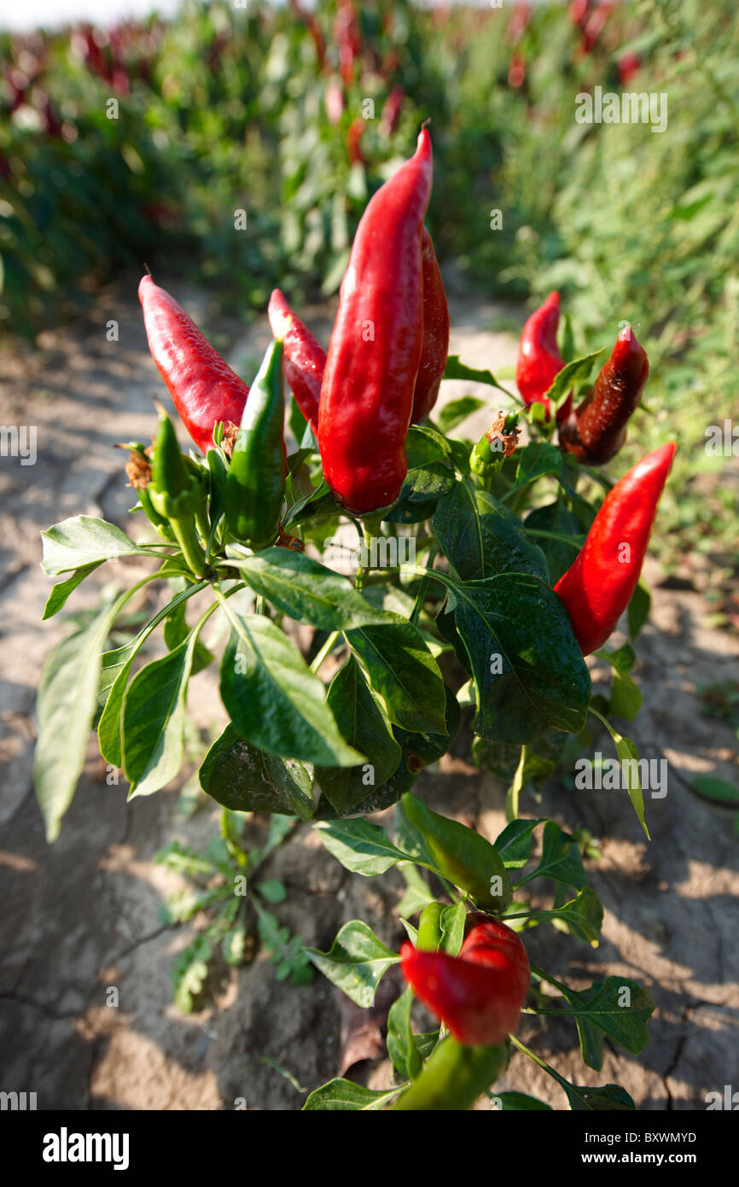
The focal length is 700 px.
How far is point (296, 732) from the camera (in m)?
0.206
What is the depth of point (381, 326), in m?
0.228
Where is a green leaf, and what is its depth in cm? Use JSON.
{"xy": [66, 715], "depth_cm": 20.2}
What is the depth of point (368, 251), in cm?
22.2
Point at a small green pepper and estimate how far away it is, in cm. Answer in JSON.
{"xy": [260, 459], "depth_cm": 22.7}
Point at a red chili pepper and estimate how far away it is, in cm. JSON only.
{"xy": [379, 346], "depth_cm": 23.1}
